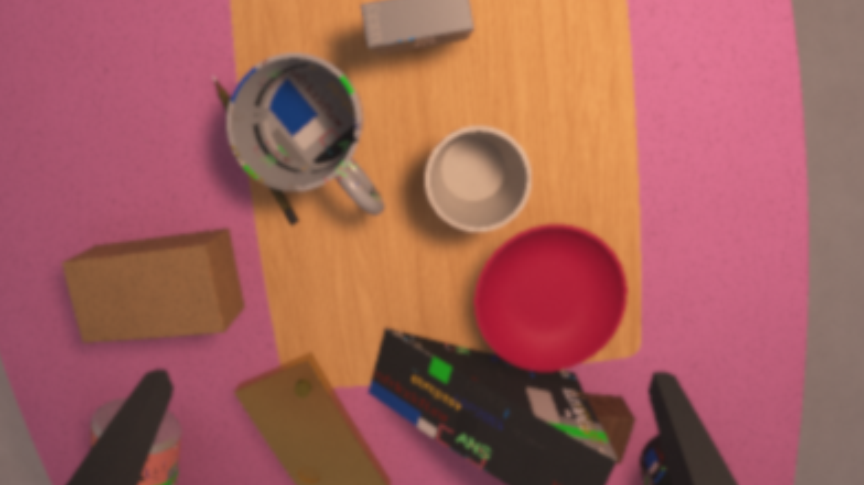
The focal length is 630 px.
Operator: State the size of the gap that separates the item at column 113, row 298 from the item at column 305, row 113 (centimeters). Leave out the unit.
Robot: 6.3
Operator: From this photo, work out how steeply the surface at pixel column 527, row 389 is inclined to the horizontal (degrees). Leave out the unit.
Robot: 90
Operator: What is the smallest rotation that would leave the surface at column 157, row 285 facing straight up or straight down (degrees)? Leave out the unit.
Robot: 0
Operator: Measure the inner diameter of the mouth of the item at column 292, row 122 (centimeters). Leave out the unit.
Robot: 7.6
